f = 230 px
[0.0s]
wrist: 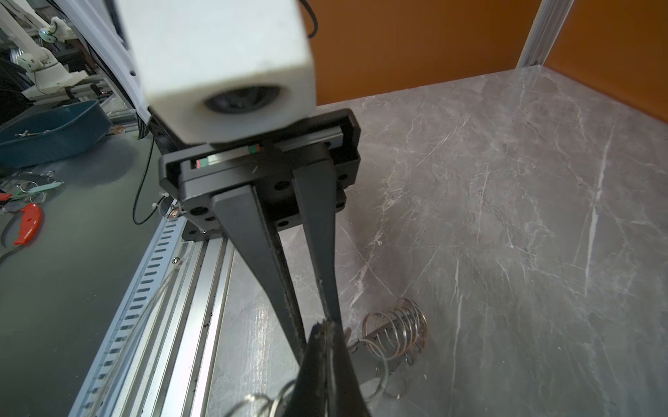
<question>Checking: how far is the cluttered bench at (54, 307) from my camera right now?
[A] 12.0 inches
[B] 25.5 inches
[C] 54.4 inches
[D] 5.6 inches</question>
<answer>[A] 12.0 inches</answer>
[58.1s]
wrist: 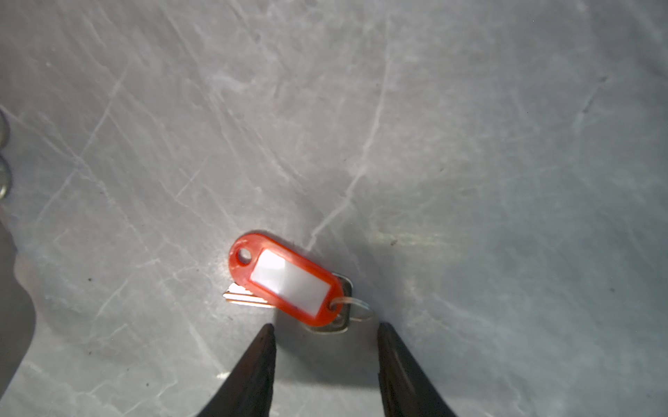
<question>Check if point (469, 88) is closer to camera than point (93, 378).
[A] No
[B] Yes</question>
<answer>[B] Yes</answer>
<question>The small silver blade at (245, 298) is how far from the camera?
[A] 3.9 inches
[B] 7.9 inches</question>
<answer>[A] 3.9 inches</answer>
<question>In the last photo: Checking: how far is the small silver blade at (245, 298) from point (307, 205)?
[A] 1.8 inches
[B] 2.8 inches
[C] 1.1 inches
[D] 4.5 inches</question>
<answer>[A] 1.8 inches</answer>
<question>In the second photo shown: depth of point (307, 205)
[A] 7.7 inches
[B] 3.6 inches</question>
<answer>[B] 3.6 inches</answer>
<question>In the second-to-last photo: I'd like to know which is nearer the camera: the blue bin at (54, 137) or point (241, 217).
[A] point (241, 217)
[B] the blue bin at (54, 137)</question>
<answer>[A] point (241, 217)</answer>
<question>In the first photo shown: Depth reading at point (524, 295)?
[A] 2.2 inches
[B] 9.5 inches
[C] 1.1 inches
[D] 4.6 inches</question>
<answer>[B] 9.5 inches</answer>
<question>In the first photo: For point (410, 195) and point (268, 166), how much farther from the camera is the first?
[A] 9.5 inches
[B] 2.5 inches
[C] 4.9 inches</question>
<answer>[A] 9.5 inches</answer>
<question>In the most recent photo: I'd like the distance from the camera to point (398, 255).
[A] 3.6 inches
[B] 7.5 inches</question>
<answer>[A] 3.6 inches</answer>
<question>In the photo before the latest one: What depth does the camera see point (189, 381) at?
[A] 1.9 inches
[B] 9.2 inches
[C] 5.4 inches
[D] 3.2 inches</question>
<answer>[B] 9.2 inches</answer>
